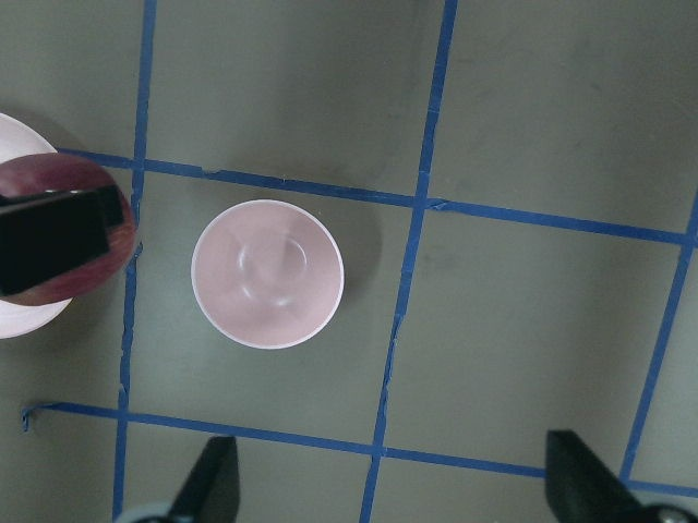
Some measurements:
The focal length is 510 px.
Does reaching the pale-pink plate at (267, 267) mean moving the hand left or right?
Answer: left
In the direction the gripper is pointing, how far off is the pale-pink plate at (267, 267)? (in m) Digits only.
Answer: 0.290
